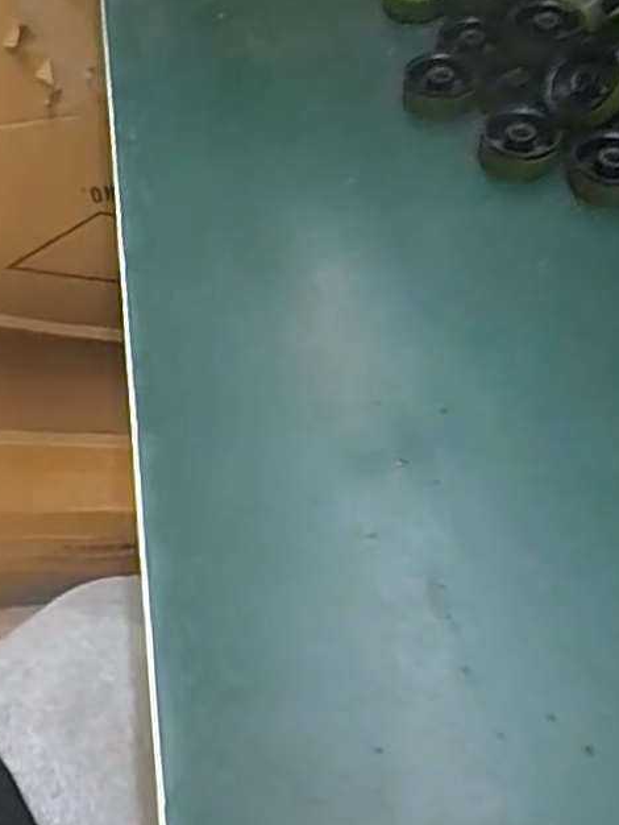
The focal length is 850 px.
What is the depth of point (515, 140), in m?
0.273
